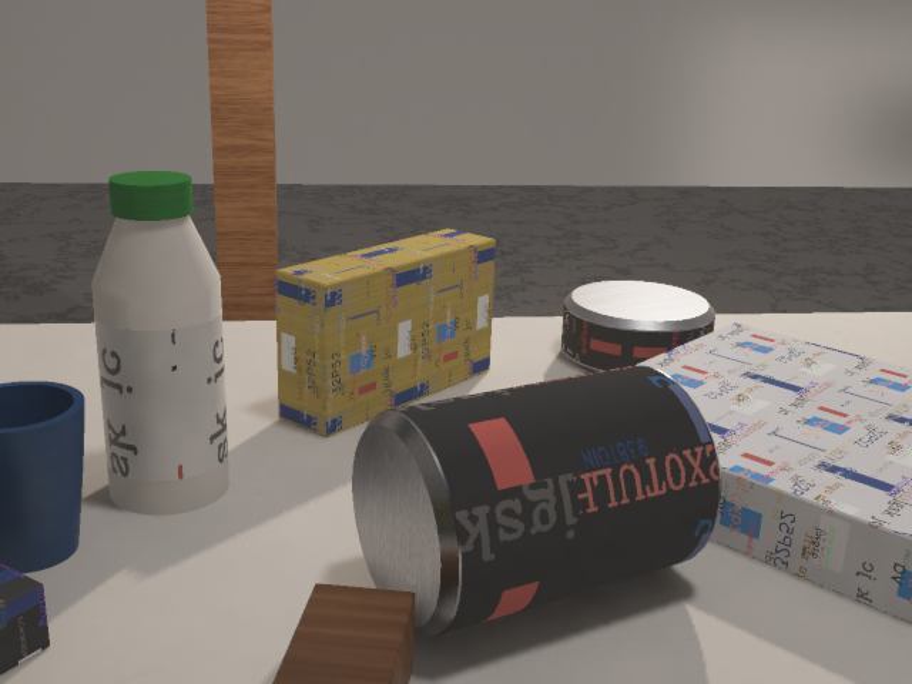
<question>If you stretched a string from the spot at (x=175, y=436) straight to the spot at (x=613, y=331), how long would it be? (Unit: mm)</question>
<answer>Approx. 251 mm.</answer>
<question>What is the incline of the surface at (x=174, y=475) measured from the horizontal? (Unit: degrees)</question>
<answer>Approx. 89°.</answer>
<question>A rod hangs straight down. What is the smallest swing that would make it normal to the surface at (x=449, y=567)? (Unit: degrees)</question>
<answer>Approx. 87°.</answer>
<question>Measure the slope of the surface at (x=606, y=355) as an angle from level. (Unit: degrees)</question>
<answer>Approx. 90°.</answer>
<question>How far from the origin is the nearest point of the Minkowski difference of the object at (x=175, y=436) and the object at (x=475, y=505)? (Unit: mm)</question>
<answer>Approx. 77 mm.</answer>
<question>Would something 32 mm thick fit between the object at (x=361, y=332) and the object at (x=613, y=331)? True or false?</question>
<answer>True.</answer>
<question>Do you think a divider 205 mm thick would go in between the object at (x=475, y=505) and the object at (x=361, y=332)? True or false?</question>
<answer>False.</answer>
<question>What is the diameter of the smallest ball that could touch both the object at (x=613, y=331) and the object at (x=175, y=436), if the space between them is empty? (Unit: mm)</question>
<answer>Approx. 217 mm.</answer>
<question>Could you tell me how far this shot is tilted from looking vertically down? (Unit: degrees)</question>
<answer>Approx. 71°.</answer>
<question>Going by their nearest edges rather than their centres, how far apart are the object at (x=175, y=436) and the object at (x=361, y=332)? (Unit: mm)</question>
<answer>Approx. 53 mm.</answer>
